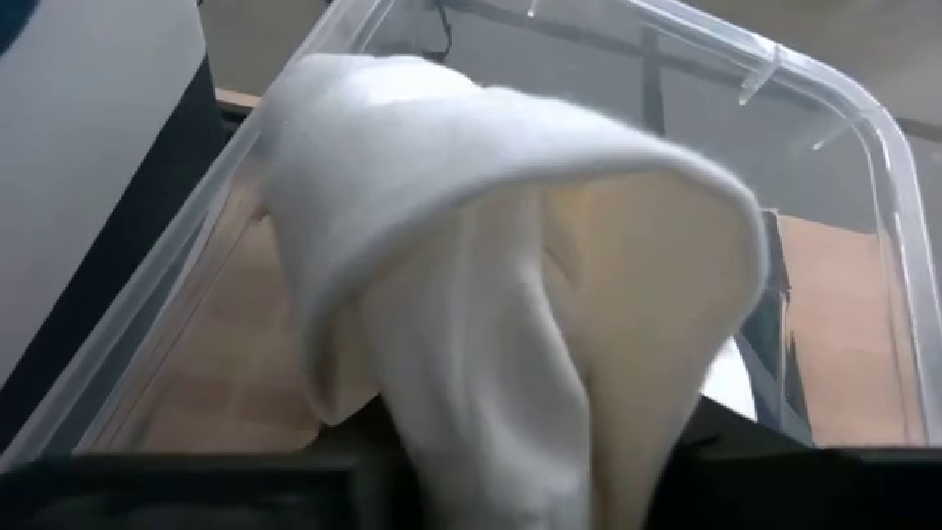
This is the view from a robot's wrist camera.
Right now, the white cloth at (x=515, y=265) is 4.2 cm from the gripper tips.
